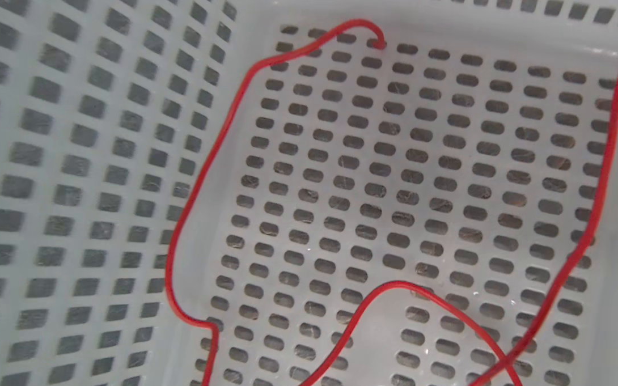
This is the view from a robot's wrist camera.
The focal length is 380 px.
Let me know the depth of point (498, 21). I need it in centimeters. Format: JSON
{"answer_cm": 16.6}

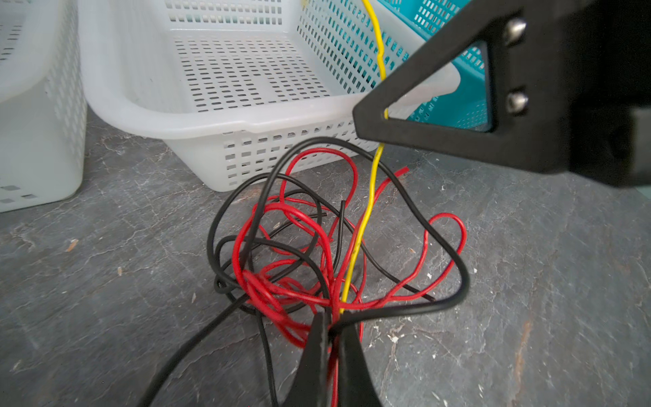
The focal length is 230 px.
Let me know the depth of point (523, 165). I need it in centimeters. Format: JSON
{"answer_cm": 8.6}

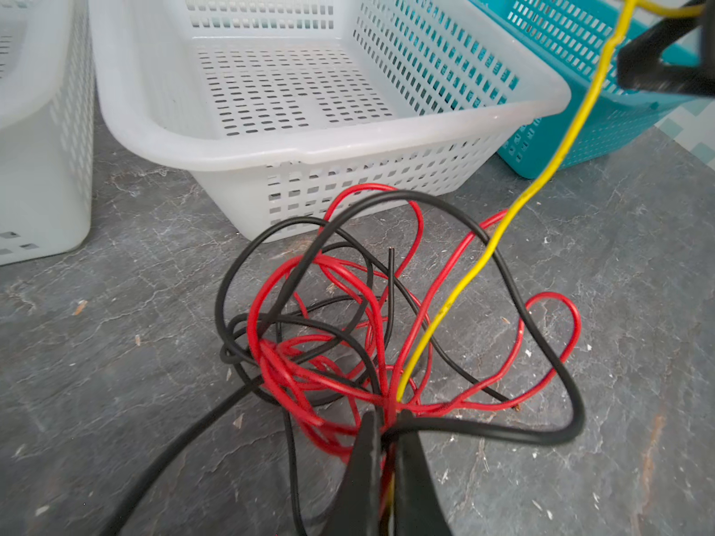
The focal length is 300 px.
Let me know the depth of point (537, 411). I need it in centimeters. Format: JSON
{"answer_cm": 18.3}

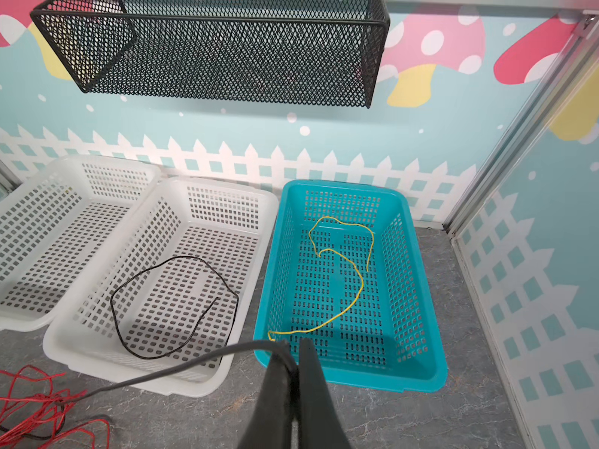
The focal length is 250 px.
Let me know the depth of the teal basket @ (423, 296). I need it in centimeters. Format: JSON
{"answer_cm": 41.0}

